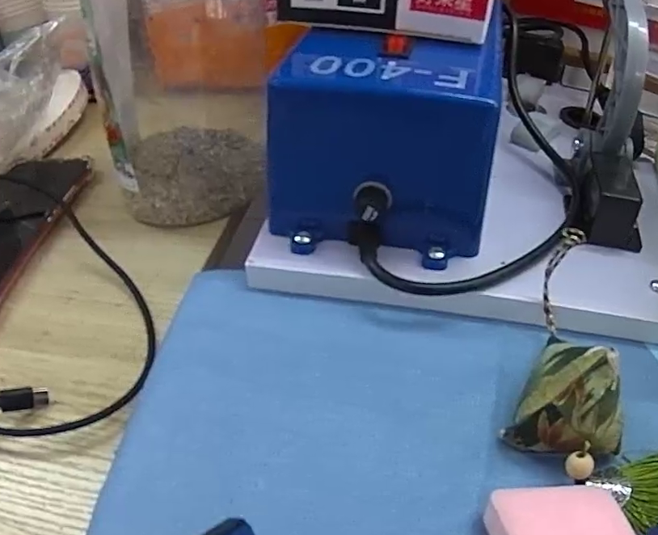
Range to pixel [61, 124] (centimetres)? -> 40.4
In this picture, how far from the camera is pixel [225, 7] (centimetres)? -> 26.6
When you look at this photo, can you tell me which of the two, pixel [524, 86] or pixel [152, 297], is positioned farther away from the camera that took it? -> pixel [524, 86]
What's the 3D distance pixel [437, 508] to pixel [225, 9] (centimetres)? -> 23.6
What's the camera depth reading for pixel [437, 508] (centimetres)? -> 19.5
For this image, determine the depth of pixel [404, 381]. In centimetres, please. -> 23.7
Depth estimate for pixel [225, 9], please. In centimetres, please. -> 26.6
